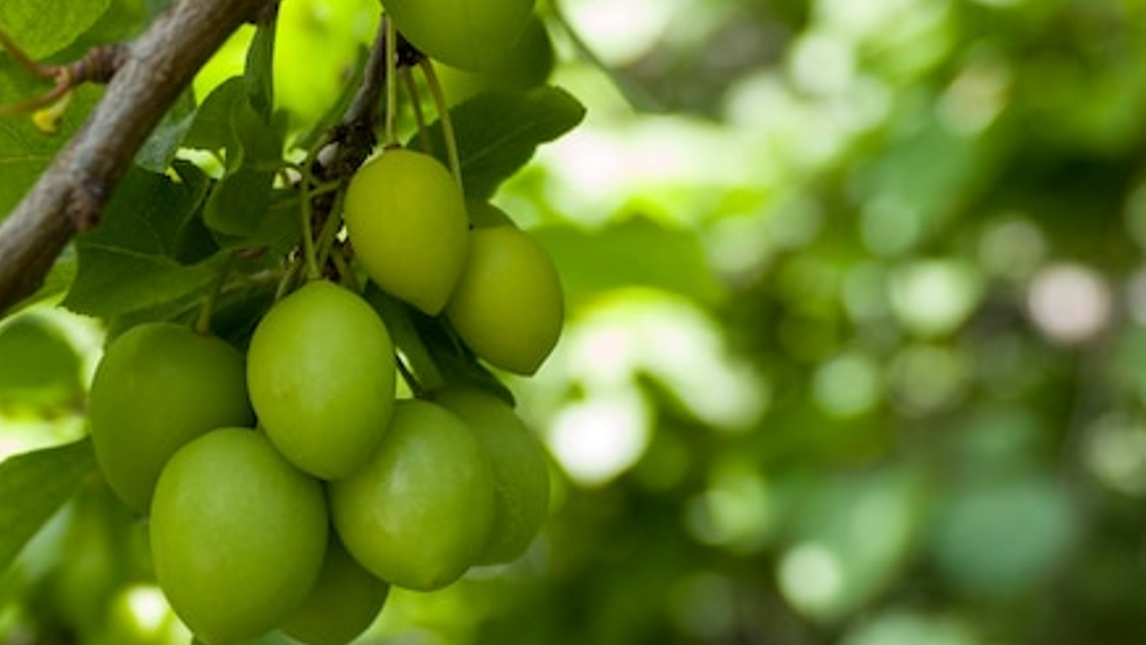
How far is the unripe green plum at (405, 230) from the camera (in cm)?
61.4
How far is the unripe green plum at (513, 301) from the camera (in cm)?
62.7
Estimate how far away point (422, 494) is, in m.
0.61
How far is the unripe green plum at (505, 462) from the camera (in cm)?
63.4
